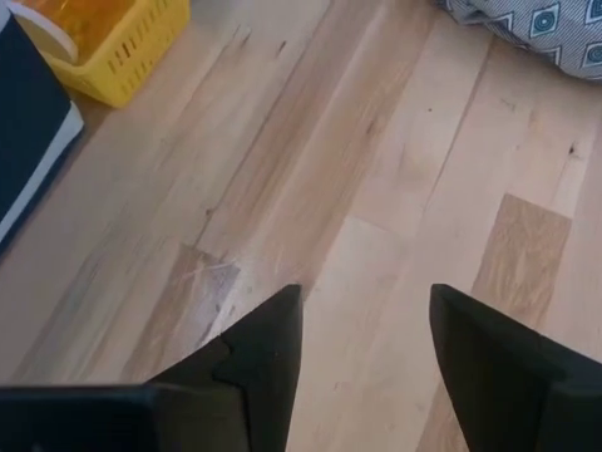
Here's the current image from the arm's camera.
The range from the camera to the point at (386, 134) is 0.273 metres.
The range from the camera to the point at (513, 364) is 0.063 metres.
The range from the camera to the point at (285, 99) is 0.285 metres.
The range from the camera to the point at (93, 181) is 0.272 metres.
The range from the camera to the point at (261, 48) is 0.300 metres.
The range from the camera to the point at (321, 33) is 0.302 metres.
